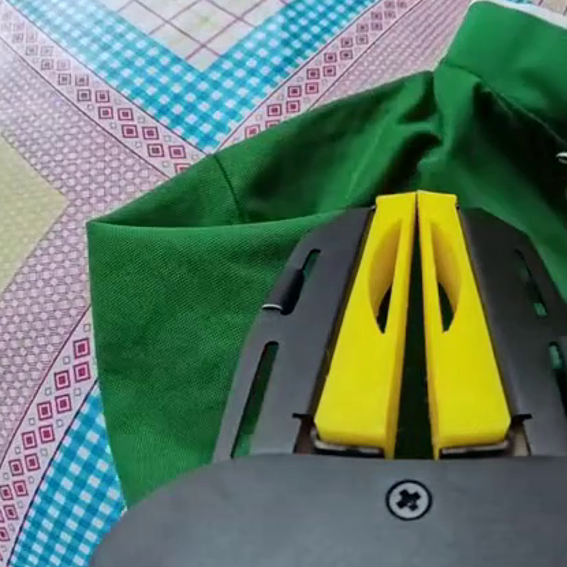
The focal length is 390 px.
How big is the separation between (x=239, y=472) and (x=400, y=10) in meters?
0.365

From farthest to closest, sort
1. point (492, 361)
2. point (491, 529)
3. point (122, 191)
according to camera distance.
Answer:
point (122, 191), point (492, 361), point (491, 529)

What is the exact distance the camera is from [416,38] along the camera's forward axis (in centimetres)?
27.5

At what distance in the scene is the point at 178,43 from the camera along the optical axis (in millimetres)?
252

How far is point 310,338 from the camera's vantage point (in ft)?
0.277

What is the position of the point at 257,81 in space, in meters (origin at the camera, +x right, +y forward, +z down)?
(-0.026, 0.252, -0.138)

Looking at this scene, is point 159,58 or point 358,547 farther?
point 159,58

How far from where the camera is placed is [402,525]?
0.049 metres

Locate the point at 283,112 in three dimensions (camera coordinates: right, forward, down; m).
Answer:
(-0.005, 0.250, -0.114)

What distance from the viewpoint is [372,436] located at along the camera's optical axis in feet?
0.220

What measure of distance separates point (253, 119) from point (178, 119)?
1.99 inches

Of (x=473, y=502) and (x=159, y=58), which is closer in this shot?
(x=473, y=502)

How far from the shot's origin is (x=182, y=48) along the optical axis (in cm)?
25.1

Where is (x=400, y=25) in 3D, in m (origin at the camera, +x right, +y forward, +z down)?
(0.090, 0.275, -0.225)

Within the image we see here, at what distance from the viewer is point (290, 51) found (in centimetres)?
25.9

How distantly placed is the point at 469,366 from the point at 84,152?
254mm

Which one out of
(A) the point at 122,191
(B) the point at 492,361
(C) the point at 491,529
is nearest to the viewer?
(C) the point at 491,529

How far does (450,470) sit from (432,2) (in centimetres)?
39.5

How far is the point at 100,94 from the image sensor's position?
0.789 ft

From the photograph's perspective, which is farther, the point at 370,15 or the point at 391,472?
the point at 370,15

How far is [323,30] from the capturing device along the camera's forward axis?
10.43 inches

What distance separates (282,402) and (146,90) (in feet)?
0.799
